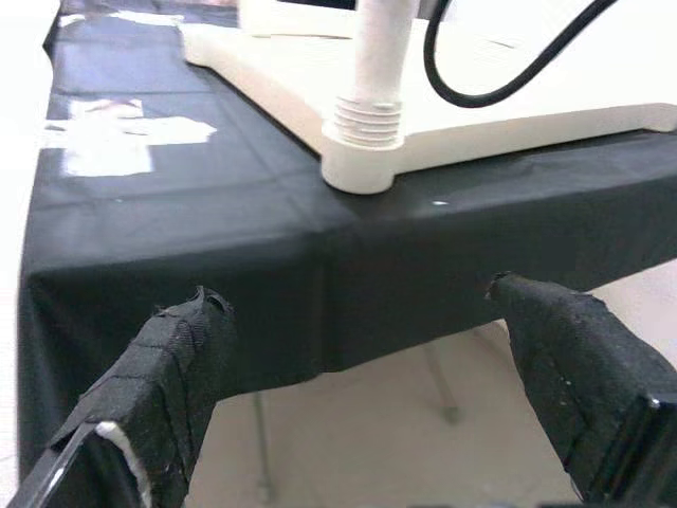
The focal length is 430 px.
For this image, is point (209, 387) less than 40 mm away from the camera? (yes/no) no
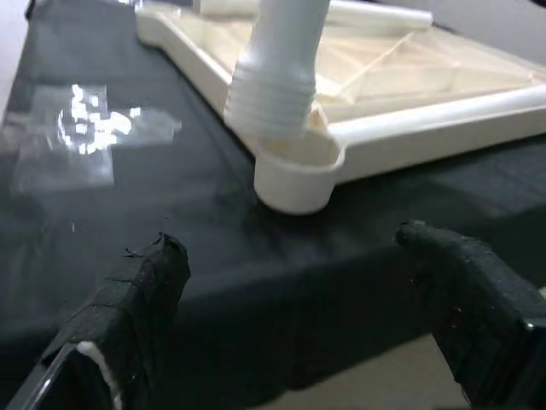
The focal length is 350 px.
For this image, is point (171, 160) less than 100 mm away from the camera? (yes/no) no
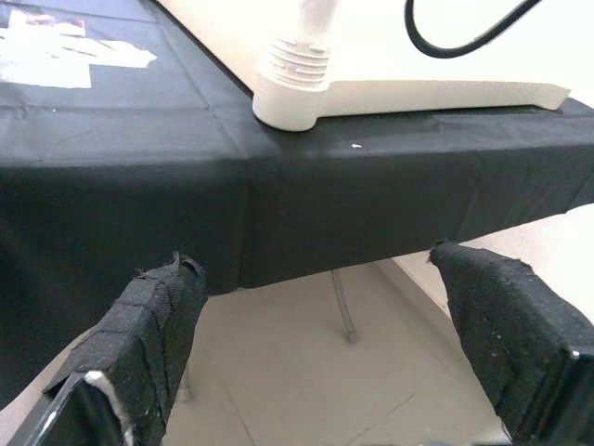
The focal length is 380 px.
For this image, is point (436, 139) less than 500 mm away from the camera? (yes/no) yes
